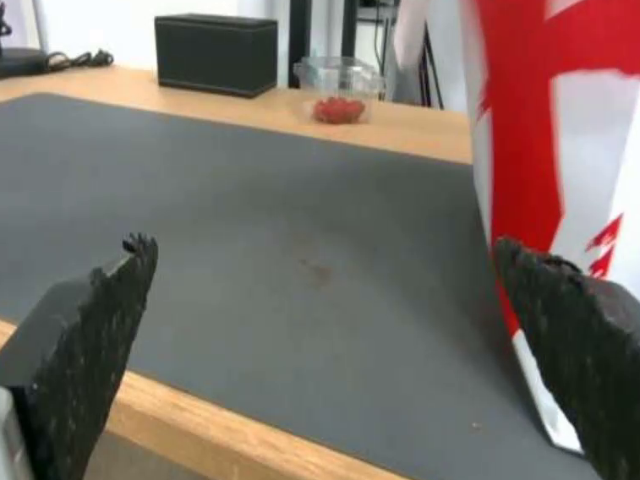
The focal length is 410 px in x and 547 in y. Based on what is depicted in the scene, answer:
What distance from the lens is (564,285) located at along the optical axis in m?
0.100

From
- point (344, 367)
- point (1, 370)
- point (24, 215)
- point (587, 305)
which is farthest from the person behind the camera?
point (24, 215)

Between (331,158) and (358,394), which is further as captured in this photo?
(331,158)

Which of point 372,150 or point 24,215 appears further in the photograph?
point 372,150

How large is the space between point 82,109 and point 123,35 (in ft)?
1.214

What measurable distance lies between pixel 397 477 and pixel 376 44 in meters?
1.855

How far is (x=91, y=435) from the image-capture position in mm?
85

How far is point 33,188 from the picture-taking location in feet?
1.305

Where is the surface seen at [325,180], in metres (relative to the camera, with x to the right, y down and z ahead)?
(0.005, -0.050, 0.456)

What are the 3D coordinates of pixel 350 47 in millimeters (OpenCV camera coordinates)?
(105, -514, 1481)

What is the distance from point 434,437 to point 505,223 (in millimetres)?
101

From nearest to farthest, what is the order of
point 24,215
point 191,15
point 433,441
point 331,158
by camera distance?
point 433,441, point 24,215, point 331,158, point 191,15

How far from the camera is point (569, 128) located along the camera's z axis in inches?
7.71

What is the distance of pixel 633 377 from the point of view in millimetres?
81

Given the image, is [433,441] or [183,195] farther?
[183,195]

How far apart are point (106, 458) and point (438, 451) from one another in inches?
46.05

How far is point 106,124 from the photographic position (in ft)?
1.871

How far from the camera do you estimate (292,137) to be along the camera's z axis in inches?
22.41

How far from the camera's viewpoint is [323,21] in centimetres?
141.4

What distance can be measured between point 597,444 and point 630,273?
12.3 cm

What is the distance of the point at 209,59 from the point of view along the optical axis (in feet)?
2.429

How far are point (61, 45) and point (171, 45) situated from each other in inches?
17.47

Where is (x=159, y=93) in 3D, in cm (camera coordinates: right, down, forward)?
(-29.6, -20.3, 74.1)
